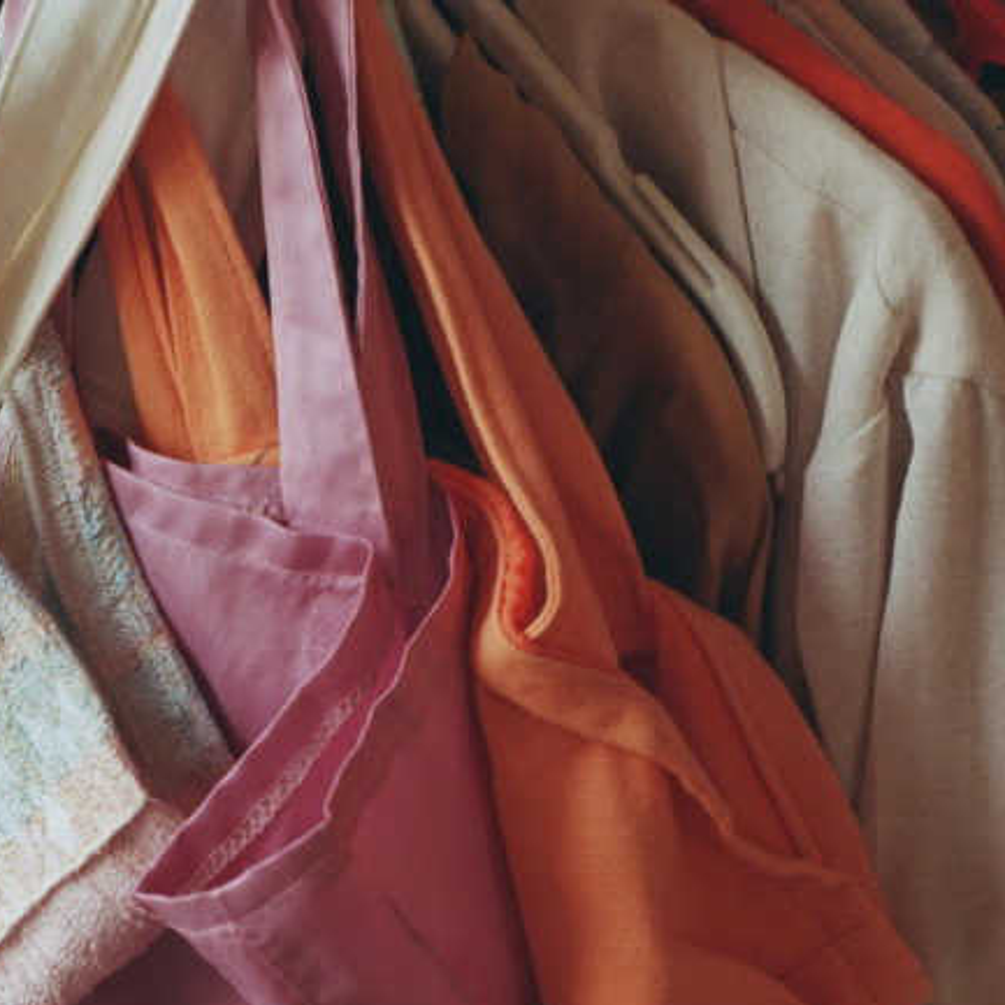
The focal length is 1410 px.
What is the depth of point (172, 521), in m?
0.45
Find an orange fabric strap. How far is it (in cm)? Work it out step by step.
Pixel: (189, 302)
Opposite edges: (161, 94), (221, 460)
Apparent size = sqrt((221 - 161)**2 + (460 - 94)**2) = 371 px
True size ~ 12.0 cm
Depth = focal length * true size / apparent size = 1410 * 12.0 / 371 = 45.6 cm
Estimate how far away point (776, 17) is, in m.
0.51
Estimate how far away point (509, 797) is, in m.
0.44
